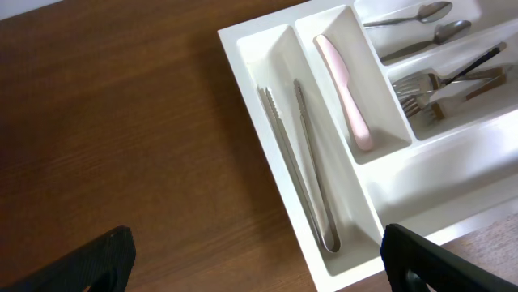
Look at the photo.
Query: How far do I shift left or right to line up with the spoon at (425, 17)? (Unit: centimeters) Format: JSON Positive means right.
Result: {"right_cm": 24.6}
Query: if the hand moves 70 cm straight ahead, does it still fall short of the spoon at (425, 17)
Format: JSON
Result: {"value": false}
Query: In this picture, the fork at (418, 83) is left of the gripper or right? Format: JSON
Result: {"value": "right"}
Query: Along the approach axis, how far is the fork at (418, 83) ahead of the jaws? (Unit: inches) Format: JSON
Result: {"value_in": 11.7}
